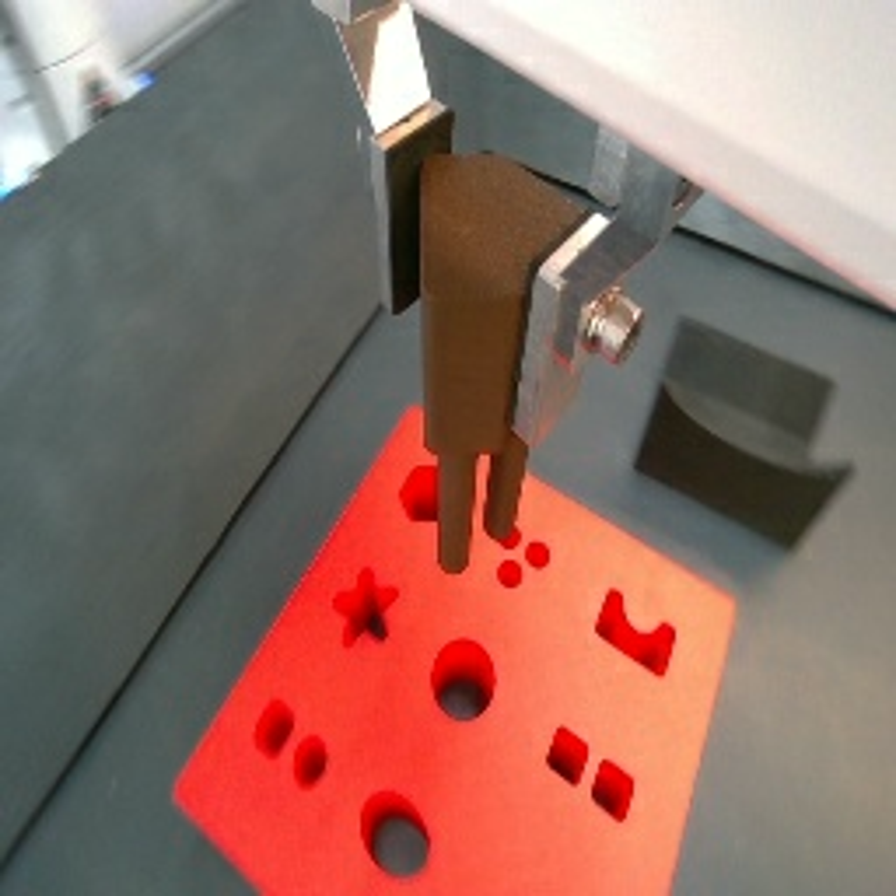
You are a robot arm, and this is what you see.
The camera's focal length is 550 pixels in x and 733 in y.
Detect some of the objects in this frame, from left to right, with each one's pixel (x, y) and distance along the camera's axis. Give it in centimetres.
red board with holes: [533, 719]; 29.1 cm
black curved block: [733, 425]; 43.2 cm

